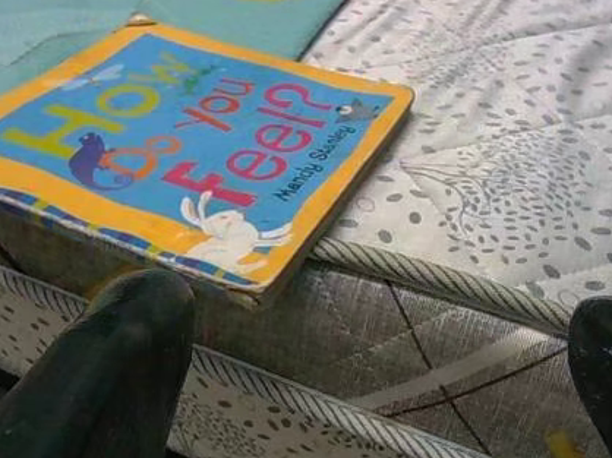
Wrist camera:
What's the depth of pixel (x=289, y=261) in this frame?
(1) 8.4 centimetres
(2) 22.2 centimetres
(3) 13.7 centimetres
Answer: 2
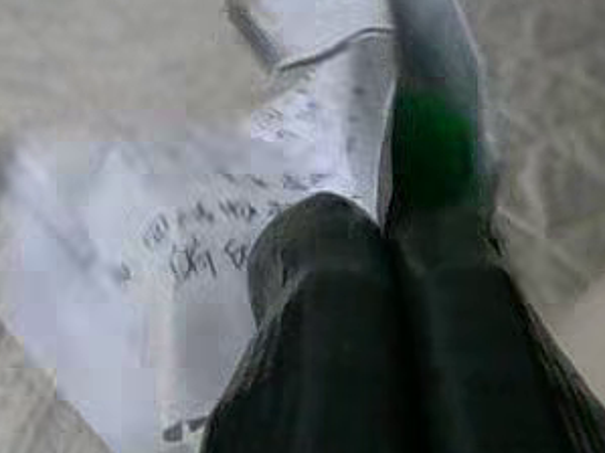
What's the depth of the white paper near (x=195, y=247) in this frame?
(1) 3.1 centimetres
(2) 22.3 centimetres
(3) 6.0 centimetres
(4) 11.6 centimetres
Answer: 4
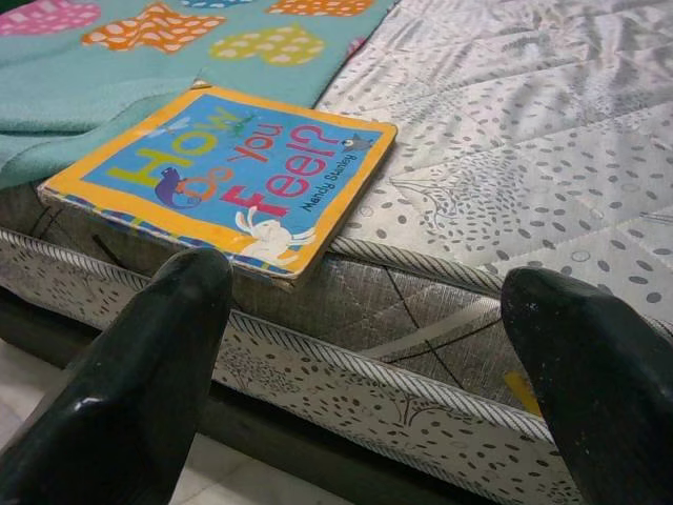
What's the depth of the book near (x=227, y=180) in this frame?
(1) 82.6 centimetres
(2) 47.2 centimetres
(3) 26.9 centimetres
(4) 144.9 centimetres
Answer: 3
